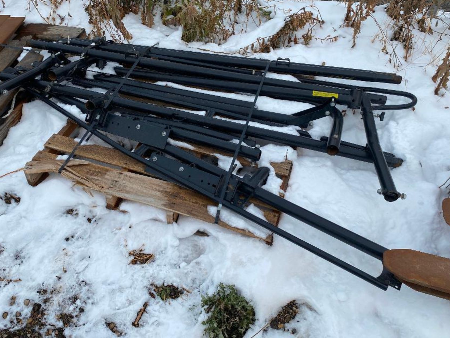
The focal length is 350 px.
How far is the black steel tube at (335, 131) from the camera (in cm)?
235.4
